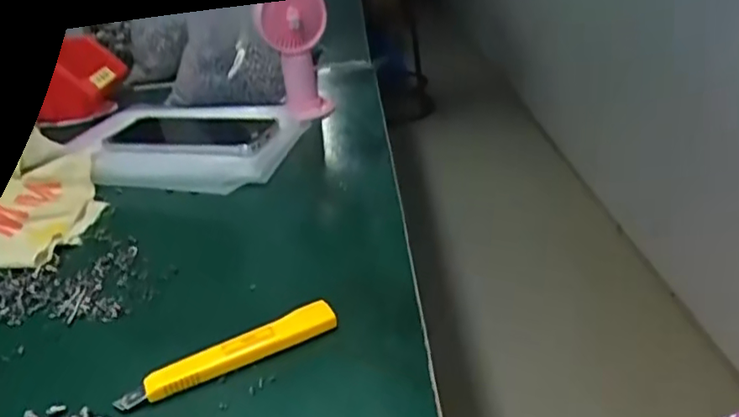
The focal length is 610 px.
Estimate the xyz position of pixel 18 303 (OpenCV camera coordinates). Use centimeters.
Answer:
(-25.0, 6.8, 43.4)

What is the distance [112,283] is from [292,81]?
1.131 ft

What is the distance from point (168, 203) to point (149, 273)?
120mm

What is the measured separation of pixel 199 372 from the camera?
347 millimetres

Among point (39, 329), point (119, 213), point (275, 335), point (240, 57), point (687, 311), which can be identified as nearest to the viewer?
point (275, 335)

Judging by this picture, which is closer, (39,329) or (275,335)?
(275,335)

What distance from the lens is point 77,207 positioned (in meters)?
0.545

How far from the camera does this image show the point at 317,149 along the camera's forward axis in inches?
26.44

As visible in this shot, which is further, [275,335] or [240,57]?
[240,57]

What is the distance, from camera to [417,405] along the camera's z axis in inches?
12.99

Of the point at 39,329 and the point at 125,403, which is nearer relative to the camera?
the point at 125,403

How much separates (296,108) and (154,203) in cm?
23.2

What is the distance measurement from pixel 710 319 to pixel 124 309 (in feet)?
5.210

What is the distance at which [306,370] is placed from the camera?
35.4cm

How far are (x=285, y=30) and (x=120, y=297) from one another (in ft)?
1.180

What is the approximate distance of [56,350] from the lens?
38.8 centimetres

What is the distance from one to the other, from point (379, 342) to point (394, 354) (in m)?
0.015

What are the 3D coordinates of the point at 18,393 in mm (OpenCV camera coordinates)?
(-203, 107, 354)

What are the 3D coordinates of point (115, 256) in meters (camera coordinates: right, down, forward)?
(-0.199, 0.037, 0.478)

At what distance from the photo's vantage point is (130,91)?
2.900ft

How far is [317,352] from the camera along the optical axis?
1.202 feet

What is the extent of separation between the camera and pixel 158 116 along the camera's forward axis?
692mm

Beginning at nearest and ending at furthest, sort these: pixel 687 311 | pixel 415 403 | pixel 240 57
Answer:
pixel 415 403
pixel 240 57
pixel 687 311
